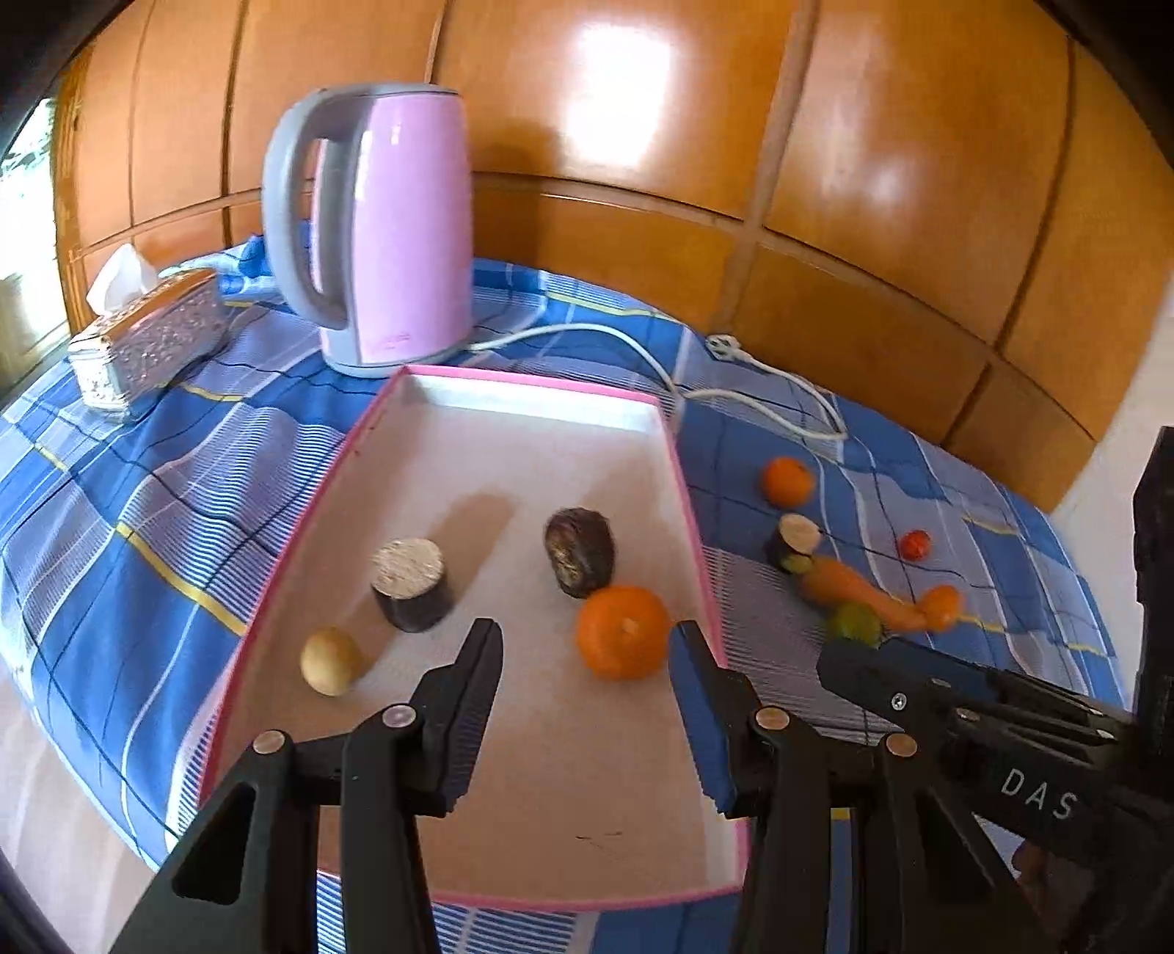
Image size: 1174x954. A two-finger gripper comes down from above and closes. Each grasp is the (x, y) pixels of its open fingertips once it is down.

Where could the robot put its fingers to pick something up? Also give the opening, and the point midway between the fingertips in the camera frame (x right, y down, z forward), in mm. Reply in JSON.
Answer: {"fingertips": [[335, 624], [341, 718]], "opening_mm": 44, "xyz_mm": [-101, 64, 157]}

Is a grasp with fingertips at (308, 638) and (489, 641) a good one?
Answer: No

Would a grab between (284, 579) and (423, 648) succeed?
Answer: No

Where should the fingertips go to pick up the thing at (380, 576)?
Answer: [[354, 605], [470, 585]]

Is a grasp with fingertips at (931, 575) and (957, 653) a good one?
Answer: Yes

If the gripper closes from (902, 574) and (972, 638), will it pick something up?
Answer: Yes

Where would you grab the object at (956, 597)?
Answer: [[904, 597], [967, 617]]

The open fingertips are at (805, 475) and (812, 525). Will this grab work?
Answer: No

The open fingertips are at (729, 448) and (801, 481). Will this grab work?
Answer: No

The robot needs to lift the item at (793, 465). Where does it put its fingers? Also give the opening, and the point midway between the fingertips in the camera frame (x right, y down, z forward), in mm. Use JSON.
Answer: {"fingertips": [[748, 471], [821, 503]], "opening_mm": 61, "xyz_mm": [146, -17, 303]}

